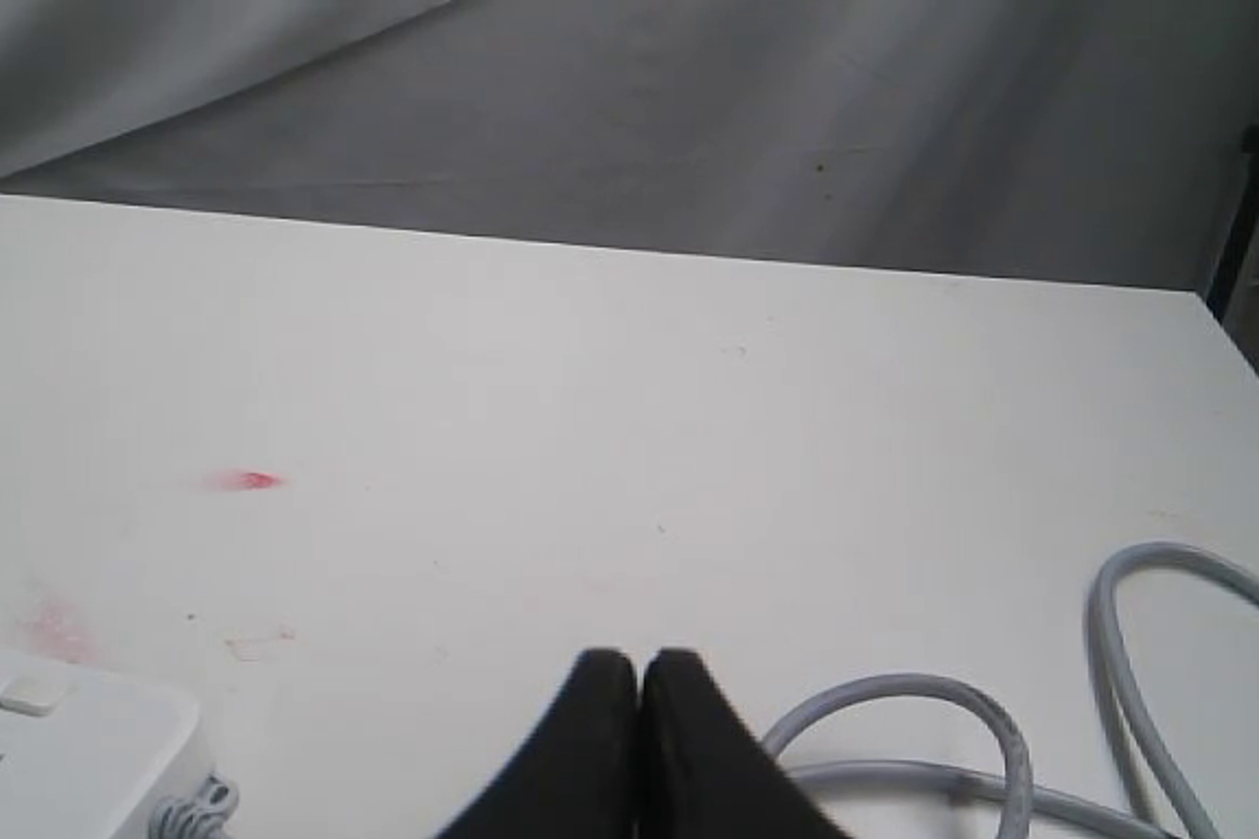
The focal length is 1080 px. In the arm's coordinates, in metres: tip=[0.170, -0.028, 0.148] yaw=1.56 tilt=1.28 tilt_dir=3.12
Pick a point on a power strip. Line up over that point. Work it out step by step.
Power strip: pixel (53, 756)
Going straight down, the gripper lands: below the image
Error right in the image ~ -0.149 m
Error up in the image ~ 0.114 m
Image right, in the arm's axes = (cos(yaw), sin(yaw)) = (cos(1.56), sin(1.56)) = (0.011, 1.000)
Image up, in the arm's axes = (-sin(yaw), cos(yaw)) = (-1.000, 0.011)
Move = error right * image right + error up * image up = -0.149 * (0.011, 1.000) + 0.114 * (-1.000, 0.011) = (-0.116, -0.148) m
Goal = tip + move = (0.170, -0.028) + (-0.116, -0.148) = (0.054, -0.176) m
Length of the move = sqrt((-0.116)**2 + (-0.148)**2) = 0.188 m
Lined up before the move (within 0.02 m)? 0.188 >= 0.02, so no
